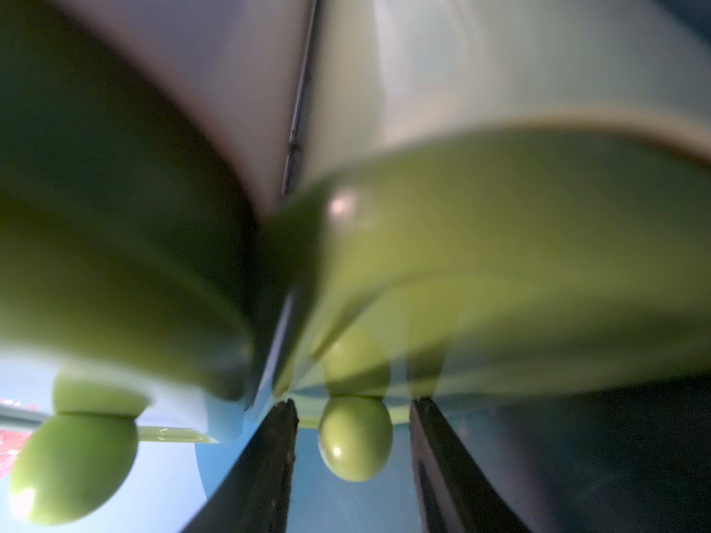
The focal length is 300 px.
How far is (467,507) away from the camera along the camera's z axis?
0.194 feet

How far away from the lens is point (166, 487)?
2.123ft

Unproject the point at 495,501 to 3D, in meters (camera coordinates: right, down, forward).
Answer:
(0.027, 0.042, 0.060)

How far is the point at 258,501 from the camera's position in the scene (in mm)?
65

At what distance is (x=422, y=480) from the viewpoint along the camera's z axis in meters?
0.09

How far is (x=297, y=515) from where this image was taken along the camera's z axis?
0.945 ft

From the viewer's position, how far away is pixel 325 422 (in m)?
0.09

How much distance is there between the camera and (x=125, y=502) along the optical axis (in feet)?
2.01

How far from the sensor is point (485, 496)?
0.198ft

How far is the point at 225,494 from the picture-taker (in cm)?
6.2
